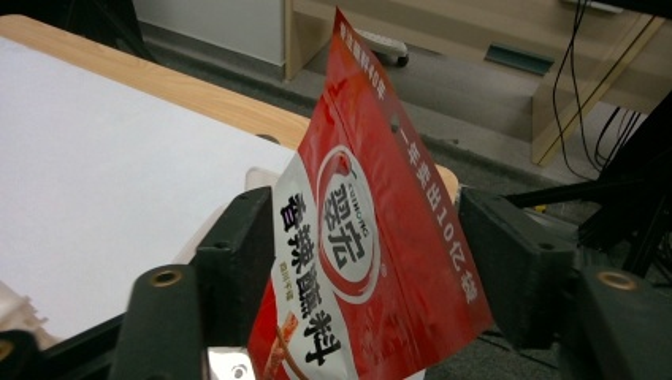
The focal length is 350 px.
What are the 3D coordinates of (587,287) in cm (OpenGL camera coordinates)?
(4.5, -1.7, -6.0)

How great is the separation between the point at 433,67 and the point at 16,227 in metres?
1.870

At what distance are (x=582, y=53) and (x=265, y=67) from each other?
48.73 inches

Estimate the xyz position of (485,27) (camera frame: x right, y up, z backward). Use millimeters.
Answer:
(514, 554, -1169)

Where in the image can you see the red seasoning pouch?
(373, 238)

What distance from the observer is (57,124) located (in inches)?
15.74

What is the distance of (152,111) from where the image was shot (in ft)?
1.423

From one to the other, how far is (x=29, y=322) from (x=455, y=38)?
1.366 meters

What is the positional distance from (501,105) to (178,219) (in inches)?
66.97

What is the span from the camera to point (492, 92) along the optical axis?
173.7 centimetres

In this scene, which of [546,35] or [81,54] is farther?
[546,35]

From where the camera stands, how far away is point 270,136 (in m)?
0.455

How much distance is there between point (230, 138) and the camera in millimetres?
415

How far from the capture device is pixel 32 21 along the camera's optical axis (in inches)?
22.96

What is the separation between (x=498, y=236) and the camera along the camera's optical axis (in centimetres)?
7.7

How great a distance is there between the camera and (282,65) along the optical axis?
156.4 centimetres

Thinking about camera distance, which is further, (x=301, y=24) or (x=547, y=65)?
(x=301, y=24)

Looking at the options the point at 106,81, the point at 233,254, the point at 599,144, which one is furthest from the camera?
the point at 599,144
